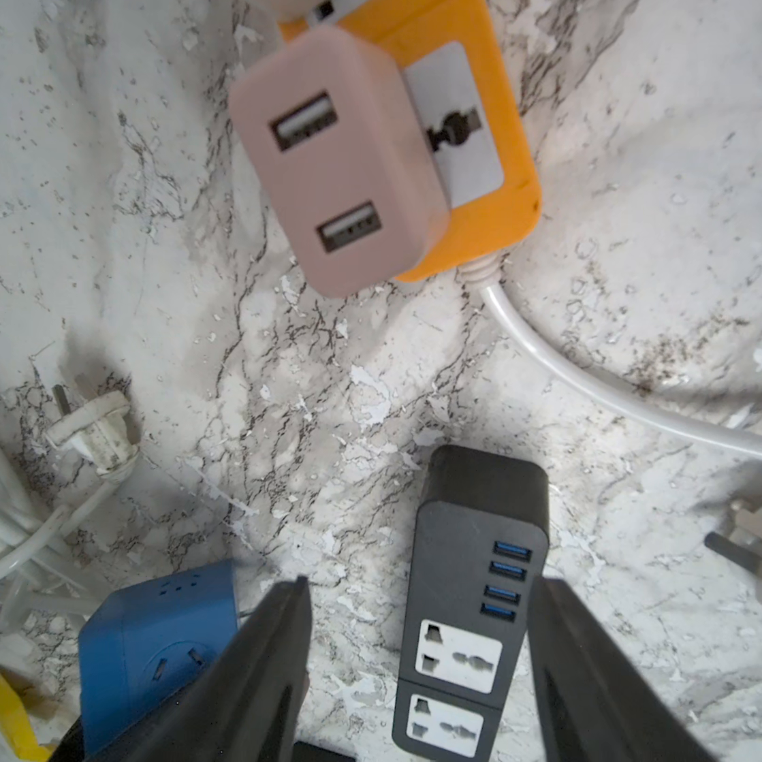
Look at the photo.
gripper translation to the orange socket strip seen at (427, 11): Right 0.004 meters; up 0.106 meters; forward 0.065 meters
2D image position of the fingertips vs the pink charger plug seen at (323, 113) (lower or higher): Lower
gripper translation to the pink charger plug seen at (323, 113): Left 0.015 meters; up 0.087 meters; forward 0.025 meters
